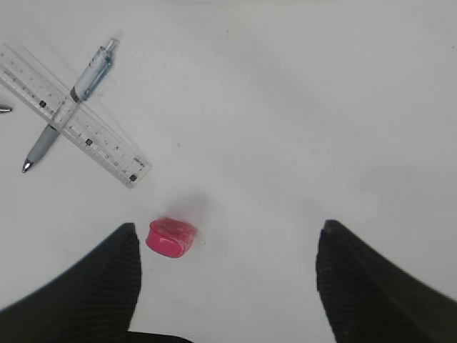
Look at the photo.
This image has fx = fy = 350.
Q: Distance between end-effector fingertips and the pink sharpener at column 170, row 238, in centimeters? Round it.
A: The fingertips are 19 centimeters from the pink sharpener at column 170, row 238.
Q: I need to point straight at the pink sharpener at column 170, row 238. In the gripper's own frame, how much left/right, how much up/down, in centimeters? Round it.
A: Aligning the claw with the pink sharpener at column 170, row 238 in the gripper's own frame takes 5 centimeters to the left and 11 centimeters down.
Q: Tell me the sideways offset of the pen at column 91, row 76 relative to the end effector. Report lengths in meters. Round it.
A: Probably 0.11 meters to the left.
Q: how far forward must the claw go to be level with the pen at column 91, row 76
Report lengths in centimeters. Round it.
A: Looks like 21 centimeters.
